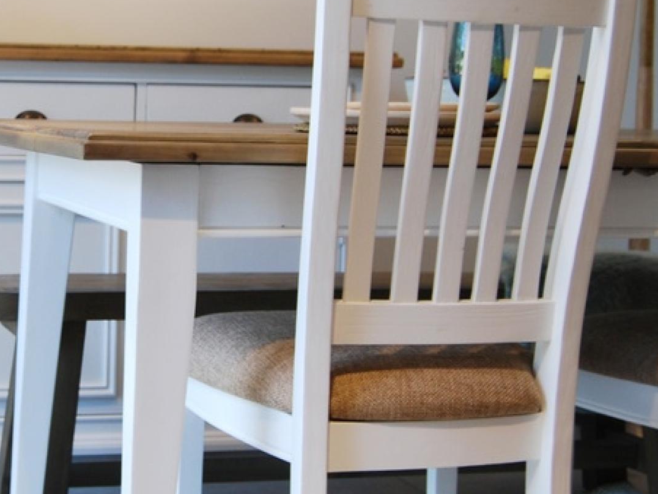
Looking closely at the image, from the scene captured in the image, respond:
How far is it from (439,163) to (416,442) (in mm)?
305

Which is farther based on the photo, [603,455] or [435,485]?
[603,455]

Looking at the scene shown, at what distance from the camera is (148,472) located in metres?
1.77

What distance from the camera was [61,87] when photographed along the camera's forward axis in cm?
303

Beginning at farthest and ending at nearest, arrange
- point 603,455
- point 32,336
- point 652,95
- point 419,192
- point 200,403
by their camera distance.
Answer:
1. point 652,95
2. point 603,455
3. point 32,336
4. point 200,403
5. point 419,192

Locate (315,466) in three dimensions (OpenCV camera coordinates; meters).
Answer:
(-0.01, 0.23, 1.65)

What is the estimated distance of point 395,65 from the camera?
10.1 feet

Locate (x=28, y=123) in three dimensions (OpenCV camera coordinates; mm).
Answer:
(-427, -176, 2236)

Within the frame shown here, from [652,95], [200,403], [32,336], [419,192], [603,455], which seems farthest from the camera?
[652,95]

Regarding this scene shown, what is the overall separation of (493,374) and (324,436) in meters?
0.21

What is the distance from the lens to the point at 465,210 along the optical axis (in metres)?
1.65

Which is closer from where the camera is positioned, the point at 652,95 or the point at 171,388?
the point at 171,388

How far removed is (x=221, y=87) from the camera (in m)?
3.11

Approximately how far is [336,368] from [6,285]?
3.68 ft

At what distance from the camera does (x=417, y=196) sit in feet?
5.31

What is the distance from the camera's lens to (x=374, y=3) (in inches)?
60.9

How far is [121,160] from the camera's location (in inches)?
67.0

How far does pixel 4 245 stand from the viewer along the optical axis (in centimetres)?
306

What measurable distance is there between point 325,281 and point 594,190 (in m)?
0.32

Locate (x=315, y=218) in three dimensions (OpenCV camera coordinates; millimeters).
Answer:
(-13, -30, 1611)

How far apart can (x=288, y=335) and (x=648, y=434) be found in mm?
1201

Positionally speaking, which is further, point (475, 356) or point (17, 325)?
point (17, 325)

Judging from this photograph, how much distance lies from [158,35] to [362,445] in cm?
198
